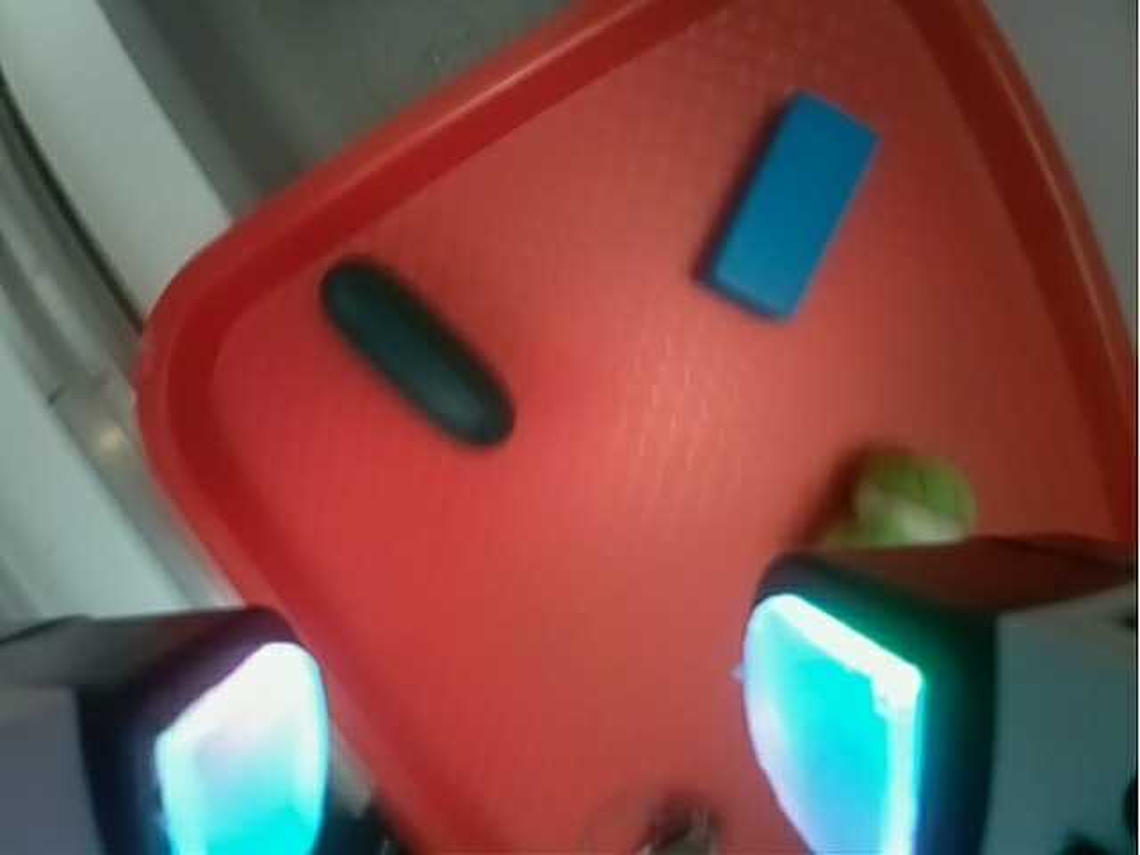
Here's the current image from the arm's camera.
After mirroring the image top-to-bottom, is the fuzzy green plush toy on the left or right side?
right
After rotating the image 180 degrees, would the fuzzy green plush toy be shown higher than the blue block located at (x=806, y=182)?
yes
